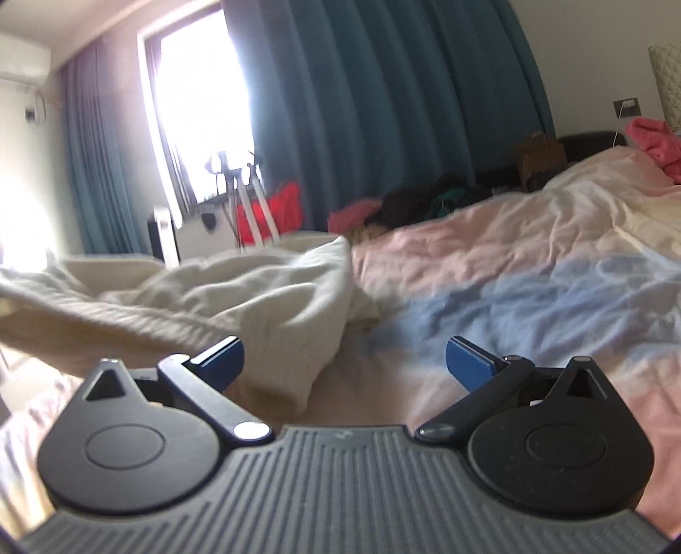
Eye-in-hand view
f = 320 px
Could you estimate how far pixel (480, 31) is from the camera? Pixel (480, 31) lies at roughly 139.3 cm from the camera.
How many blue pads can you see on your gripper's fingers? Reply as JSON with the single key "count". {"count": 2}
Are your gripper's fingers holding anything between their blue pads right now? No, nothing is between them.
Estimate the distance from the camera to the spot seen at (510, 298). The spot seen at (510, 298) sits 32.5 cm from the camera.
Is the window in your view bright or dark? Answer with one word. Bright
